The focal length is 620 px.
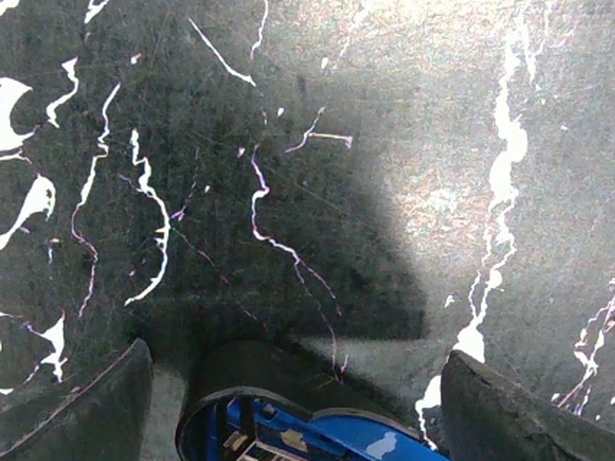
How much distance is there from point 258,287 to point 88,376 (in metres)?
0.044

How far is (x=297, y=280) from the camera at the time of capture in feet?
0.478

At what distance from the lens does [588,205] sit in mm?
150

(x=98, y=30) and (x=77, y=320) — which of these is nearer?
(x=98, y=30)

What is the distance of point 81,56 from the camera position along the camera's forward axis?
11.8 cm

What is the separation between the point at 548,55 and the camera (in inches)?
5.23

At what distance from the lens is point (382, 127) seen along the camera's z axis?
5.26 inches

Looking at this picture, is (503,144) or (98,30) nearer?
(98,30)

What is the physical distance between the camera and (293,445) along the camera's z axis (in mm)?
130

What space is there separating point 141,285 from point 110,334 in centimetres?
1.5

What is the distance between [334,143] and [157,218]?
0.041 metres

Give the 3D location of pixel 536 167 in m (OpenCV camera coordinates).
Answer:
(0.052, -0.014, 0.143)

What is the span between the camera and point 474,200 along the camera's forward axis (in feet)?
0.473

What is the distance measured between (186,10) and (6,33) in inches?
1.29

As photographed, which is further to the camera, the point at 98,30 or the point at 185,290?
the point at 185,290

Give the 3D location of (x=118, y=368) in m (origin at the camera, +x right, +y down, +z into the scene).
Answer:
(-0.038, 0.028, 0.123)

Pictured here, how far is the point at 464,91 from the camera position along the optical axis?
0.133m

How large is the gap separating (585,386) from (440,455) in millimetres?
54

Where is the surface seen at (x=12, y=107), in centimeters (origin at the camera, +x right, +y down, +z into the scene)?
(-5.6, -2.3, 12.0)

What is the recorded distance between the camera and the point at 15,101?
12.0 cm

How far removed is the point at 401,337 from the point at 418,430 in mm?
33
